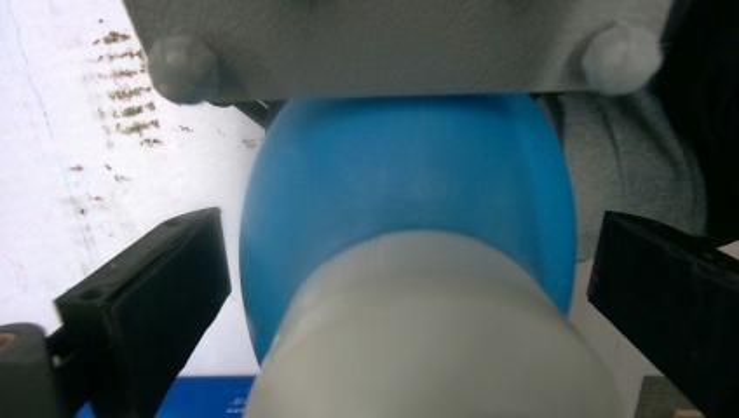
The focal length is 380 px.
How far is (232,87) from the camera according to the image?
0.06 meters

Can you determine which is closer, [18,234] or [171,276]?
[171,276]

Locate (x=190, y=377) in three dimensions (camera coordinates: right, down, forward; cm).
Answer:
(-14.7, 13.8, 30.9)

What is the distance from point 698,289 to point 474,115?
59mm

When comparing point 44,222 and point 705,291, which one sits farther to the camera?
point 44,222

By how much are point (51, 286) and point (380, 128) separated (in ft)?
1.11

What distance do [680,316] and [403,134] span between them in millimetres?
72

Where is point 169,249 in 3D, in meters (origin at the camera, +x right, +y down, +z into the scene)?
(-0.046, 0.009, 0.086)

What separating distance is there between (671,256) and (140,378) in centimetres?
11.5

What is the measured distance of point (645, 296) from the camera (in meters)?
0.09

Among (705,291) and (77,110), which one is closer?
(705,291)

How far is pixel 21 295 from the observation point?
293mm

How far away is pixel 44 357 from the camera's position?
0.06 metres

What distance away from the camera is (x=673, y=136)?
31.9 centimetres

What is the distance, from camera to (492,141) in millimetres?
72

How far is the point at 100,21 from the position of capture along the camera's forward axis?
0.763 feet

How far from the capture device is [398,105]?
7.1 centimetres
